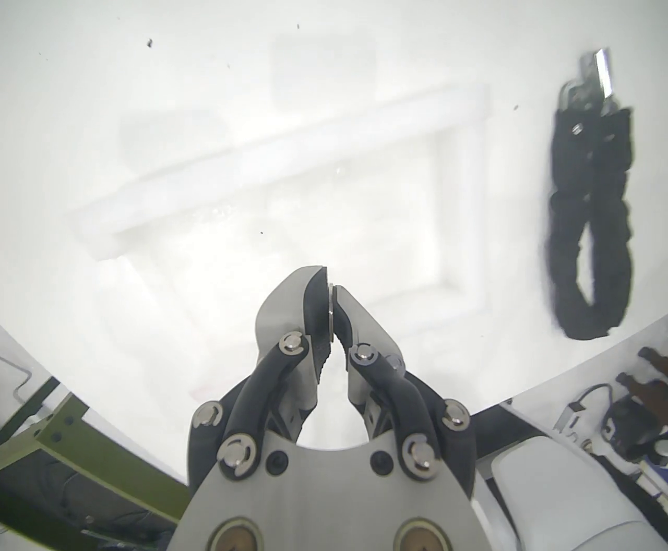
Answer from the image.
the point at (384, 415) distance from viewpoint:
7.6 centimetres
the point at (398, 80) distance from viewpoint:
16.6 centimetres
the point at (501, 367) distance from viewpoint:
31.1 centimetres
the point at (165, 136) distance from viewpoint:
16.1 centimetres
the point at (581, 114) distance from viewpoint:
18.2 centimetres
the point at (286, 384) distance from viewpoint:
8.5 centimetres
